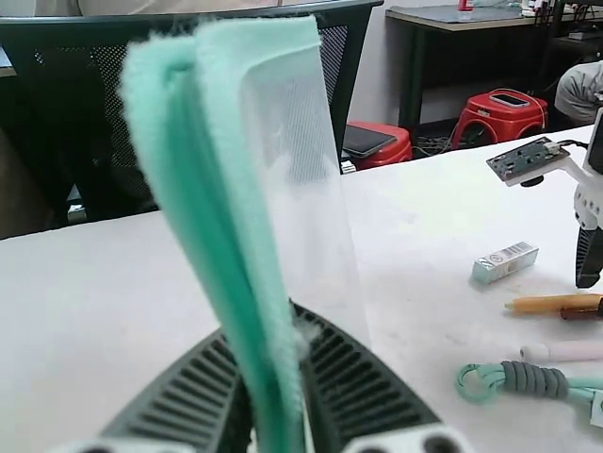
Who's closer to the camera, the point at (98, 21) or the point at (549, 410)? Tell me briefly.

The point at (549, 410) is in front.

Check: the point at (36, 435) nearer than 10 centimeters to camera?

No

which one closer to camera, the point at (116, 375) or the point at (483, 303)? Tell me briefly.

the point at (116, 375)

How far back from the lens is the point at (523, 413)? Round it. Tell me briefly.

Somewhere near 26 centimeters.

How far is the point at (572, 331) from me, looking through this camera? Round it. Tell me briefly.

31 centimeters, roughly.

